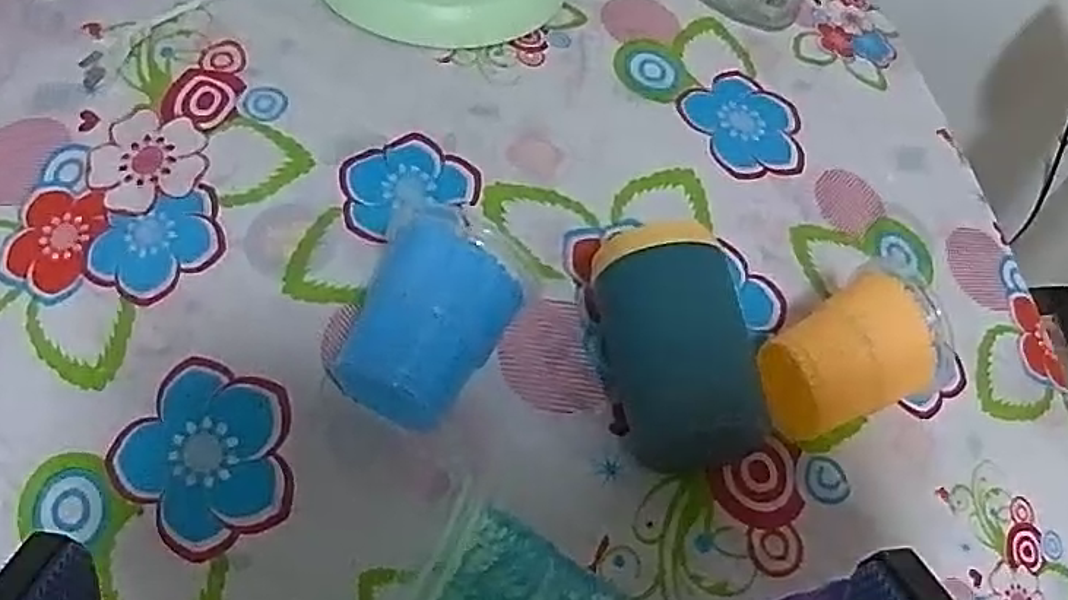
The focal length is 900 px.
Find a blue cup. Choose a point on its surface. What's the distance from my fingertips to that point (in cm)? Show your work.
Where the fingertips would meet: pixel (462, 516), depth: about 13.1 cm
Blue cup: pixel (443, 297), depth: about 37.8 cm
Ahead = object depth - fingertip depth = 37.8 - 13.1 = 24.7 cm
Right of the fingertips: about -0.9 cm
Down from the fingertips: about -2.9 cm
Total distance = sqrt(ahead^2 + right^2 + down^2) = sqrt(24.7^2 + (-0.9)^2 + (-2.9)^2) = 24.9 cm
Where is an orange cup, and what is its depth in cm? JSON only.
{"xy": [858, 356], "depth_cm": 38.8}
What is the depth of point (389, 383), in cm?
37.0
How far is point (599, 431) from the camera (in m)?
0.415
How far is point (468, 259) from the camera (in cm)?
38.0
